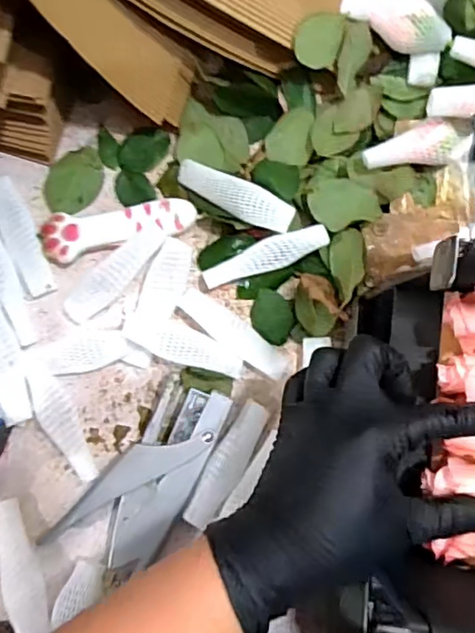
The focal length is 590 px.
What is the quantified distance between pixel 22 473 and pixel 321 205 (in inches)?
11.10

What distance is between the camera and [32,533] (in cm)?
40.2

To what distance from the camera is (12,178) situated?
43.3 centimetres

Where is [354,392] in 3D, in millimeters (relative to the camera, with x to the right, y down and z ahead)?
(58, 38, 295)

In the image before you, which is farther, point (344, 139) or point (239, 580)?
point (344, 139)

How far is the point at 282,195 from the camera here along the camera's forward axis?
411mm

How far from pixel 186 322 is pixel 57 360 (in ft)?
0.312

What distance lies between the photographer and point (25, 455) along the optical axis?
41.0 centimetres

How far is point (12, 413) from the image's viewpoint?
0.398m

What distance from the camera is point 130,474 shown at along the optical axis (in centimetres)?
38.7

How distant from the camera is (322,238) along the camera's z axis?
0.413 meters

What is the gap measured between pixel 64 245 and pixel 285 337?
0.170 m

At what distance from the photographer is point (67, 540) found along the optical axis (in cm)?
40.2

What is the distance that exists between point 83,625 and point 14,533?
0.161 meters

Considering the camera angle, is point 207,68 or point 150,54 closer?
point 150,54

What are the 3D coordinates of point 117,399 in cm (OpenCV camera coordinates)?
(-8.6, 5.9, 41.9)

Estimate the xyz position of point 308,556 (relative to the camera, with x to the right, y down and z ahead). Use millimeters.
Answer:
(31, 106, 262)

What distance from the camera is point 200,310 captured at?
0.422 m

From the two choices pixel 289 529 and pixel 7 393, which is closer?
pixel 289 529

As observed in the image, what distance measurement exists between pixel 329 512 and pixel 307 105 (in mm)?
299

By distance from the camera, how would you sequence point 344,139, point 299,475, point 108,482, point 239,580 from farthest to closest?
point 344,139, point 108,482, point 299,475, point 239,580

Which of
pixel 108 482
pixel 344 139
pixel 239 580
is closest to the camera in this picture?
pixel 239 580

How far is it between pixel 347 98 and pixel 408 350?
20.8cm
